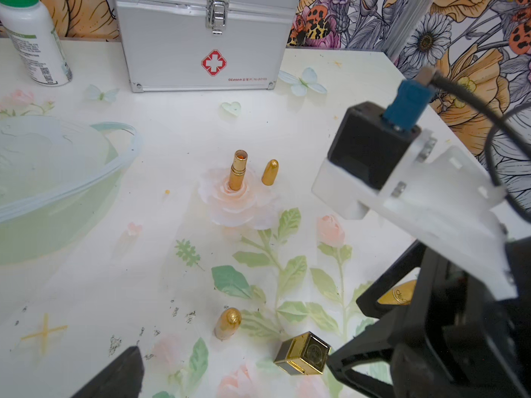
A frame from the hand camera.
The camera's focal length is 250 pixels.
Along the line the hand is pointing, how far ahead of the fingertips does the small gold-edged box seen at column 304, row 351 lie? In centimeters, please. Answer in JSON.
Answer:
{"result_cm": 7.9}
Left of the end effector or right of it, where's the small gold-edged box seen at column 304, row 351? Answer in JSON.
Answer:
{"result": "right"}
